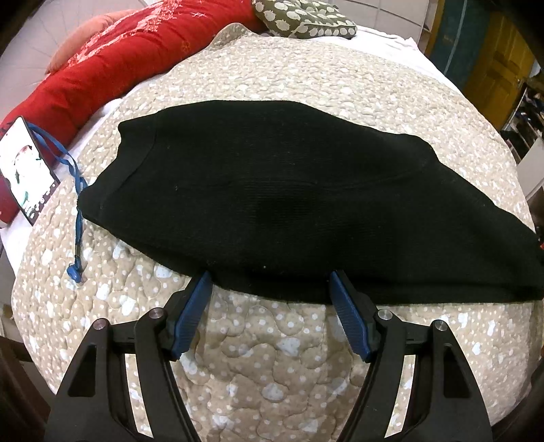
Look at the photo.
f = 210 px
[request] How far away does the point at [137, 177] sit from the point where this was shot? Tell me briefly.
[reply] Approximately 0.129 m.
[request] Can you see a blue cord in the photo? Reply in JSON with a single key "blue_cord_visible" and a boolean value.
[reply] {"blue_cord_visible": true}
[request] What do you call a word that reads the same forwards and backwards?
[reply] A word that reads the same in both directions is called a palindrome.
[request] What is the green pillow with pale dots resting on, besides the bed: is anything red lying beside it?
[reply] Yes, a long red cushion or fabric
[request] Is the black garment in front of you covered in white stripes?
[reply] No, the black garment is plain, with no stripes.
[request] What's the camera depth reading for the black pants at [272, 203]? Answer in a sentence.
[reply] The depth is 0.117 m.
